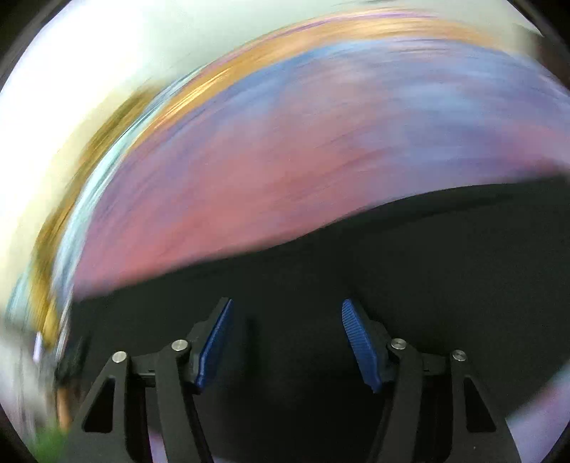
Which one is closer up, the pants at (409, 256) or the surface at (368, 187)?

pants at (409, 256)

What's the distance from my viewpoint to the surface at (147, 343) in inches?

5.8

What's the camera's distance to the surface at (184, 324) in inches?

5.7

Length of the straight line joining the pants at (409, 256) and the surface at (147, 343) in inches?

8.1

